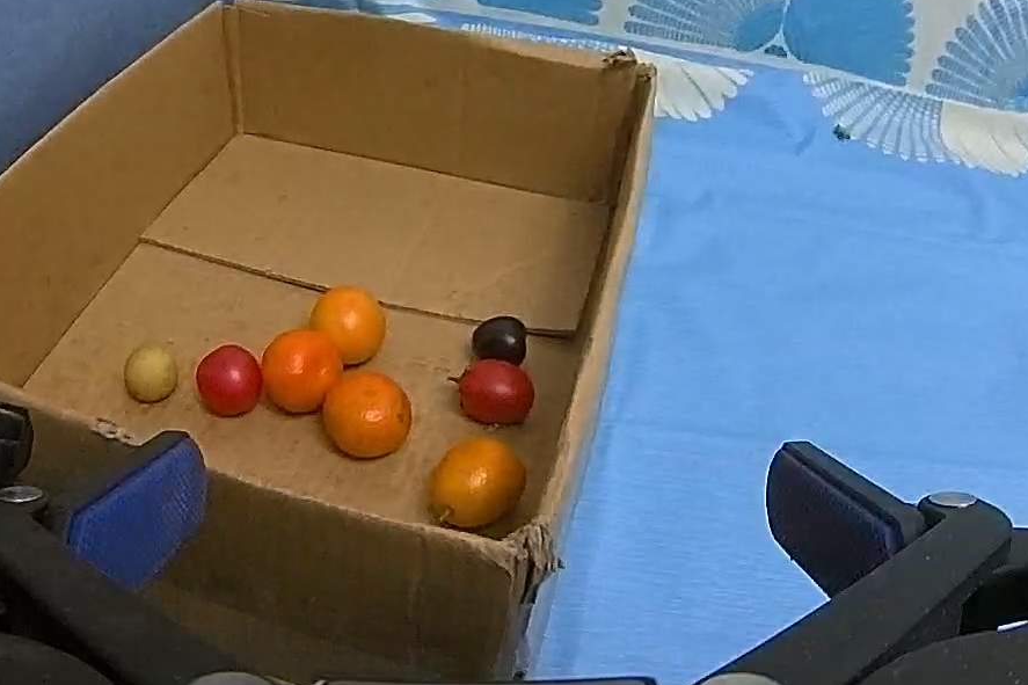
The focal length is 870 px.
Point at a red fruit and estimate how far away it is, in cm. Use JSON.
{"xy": [228, 378], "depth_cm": 38.5}
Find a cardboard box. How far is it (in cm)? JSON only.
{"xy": [279, 153], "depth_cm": 57.7}
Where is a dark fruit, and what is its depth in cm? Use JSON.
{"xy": [498, 336], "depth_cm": 43.0}
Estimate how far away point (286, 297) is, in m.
0.47
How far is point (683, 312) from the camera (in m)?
0.52
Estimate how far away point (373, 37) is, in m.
0.53
